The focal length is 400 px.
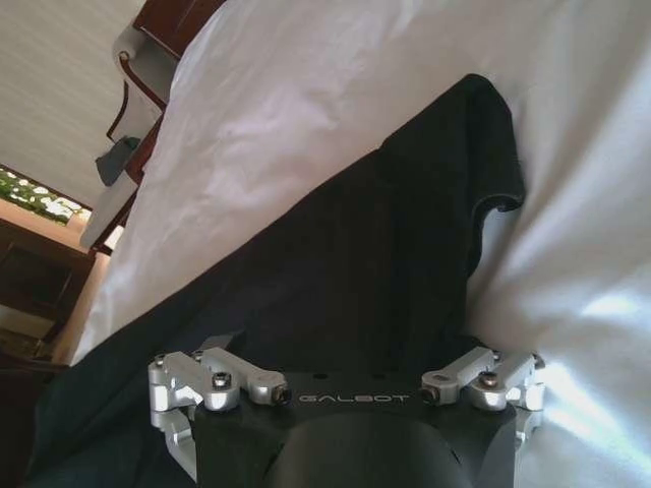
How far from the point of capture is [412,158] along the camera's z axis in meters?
0.23

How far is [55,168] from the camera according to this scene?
3.77 metres

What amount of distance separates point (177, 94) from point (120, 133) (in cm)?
276.3

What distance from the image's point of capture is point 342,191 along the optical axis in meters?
0.26

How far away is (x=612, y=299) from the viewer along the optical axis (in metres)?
0.13

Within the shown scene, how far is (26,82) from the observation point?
322.8cm

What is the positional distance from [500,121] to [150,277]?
1.470 ft

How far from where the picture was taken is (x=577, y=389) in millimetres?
130

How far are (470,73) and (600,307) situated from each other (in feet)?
0.49

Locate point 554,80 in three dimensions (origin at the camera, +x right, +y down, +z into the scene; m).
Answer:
(0.108, -0.077, 0.182)

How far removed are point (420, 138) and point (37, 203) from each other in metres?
5.66

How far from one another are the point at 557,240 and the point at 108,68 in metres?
3.85

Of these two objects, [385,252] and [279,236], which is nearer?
[385,252]

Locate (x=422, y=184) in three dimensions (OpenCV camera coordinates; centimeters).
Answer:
(5.5, -3.5, 21.7)

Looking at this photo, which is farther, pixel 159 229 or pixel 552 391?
pixel 159 229

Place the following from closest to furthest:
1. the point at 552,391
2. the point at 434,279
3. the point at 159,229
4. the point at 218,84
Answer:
the point at 552,391 → the point at 434,279 → the point at 159,229 → the point at 218,84

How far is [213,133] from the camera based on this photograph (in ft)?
1.93

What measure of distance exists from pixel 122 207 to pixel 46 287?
175.9cm

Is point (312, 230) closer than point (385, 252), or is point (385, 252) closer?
point (385, 252)

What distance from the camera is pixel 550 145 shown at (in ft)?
0.56

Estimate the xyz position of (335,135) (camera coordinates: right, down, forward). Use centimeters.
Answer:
(1.2, -9.9, 35.0)

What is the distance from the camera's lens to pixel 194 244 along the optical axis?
45.2cm

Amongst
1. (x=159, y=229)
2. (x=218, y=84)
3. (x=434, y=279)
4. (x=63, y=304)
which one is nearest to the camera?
(x=434, y=279)
